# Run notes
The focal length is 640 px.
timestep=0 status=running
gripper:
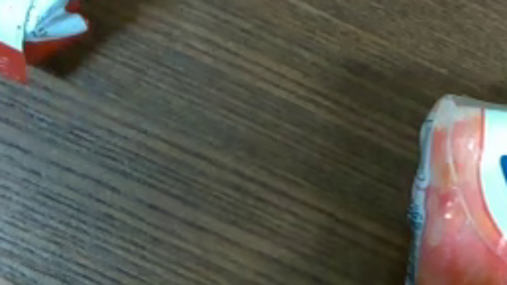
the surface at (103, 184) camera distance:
5 inches.
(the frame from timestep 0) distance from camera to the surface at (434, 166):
4 inches.
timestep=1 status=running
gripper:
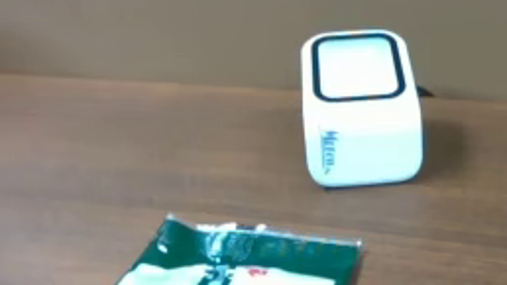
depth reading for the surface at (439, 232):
17 inches.
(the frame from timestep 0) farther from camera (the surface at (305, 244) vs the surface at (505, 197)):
The surface at (305, 244).
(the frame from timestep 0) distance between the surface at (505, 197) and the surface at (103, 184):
3 inches.
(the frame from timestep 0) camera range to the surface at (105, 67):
5 inches.
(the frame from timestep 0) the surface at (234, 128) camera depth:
5 inches.
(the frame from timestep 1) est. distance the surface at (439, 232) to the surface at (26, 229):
12 inches.
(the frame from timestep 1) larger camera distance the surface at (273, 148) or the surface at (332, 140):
The surface at (273, 148).
